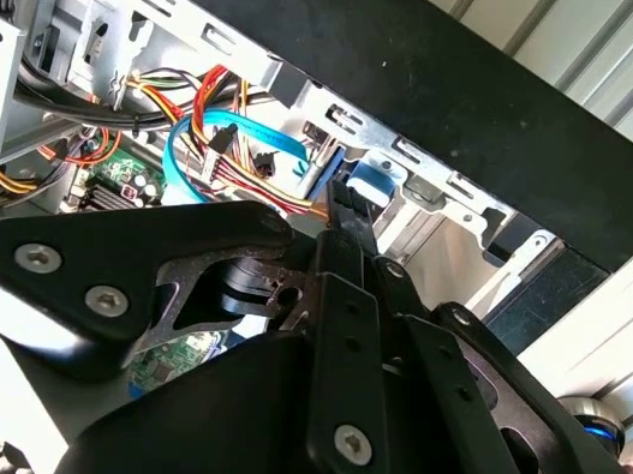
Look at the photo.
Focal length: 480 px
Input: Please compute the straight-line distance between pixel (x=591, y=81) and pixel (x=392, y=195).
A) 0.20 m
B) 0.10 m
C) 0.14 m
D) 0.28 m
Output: A) 0.20 m
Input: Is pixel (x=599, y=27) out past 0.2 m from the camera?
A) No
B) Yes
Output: B) Yes
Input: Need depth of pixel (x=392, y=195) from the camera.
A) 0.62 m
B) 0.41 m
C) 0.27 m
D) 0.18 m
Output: D) 0.18 m
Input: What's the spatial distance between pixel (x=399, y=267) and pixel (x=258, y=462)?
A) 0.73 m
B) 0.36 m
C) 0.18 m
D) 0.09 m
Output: D) 0.09 m
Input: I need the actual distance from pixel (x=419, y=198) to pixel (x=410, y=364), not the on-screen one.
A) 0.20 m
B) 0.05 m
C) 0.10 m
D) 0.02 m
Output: C) 0.10 m
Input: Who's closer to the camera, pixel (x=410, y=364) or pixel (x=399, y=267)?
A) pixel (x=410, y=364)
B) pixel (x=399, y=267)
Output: A) pixel (x=410, y=364)
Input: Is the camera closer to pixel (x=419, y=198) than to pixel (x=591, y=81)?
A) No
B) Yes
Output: B) Yes
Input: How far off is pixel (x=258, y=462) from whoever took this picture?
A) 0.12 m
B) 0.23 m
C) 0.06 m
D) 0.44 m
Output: C) 0.06 m
